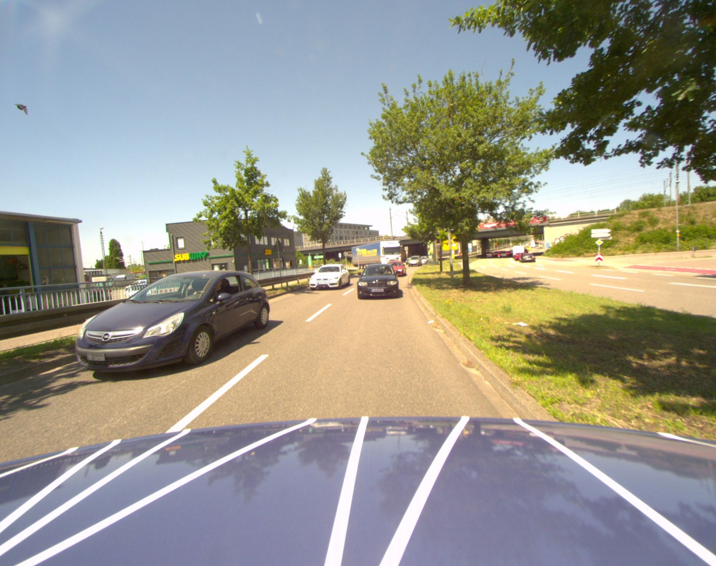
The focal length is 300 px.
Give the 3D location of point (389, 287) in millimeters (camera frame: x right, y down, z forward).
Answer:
(1321, 188, 12320)

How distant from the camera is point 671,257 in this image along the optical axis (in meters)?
30.4

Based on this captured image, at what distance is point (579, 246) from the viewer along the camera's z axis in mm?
47029

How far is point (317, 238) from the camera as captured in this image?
82.3ft

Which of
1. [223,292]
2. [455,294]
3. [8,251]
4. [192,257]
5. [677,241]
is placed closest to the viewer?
[223,292]

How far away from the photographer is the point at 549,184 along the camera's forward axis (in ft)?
40.9

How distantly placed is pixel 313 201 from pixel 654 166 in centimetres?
2328

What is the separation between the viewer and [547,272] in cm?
2304

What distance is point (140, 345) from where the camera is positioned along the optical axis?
419cm

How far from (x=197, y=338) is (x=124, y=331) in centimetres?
93

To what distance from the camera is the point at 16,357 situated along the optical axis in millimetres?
5872

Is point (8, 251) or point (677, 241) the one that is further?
point (677, 241)

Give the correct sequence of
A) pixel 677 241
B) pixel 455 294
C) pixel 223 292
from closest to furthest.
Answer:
pixel 223 292, pixel 455 294, pixel 677 241

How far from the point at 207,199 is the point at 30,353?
30.6ft

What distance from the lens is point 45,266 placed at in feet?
67.5

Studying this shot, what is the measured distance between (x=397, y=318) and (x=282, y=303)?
626cm

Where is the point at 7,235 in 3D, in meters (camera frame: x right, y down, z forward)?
(-19.40, -2.63, 16.81)

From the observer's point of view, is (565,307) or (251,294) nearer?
(251,294)

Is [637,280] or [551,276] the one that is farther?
[551,276]

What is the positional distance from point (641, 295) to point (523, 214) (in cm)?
489

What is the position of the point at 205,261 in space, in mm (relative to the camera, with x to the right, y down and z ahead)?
(-16211, -2342, 31770)

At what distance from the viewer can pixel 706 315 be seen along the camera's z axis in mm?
7058

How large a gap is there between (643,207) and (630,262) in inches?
1284
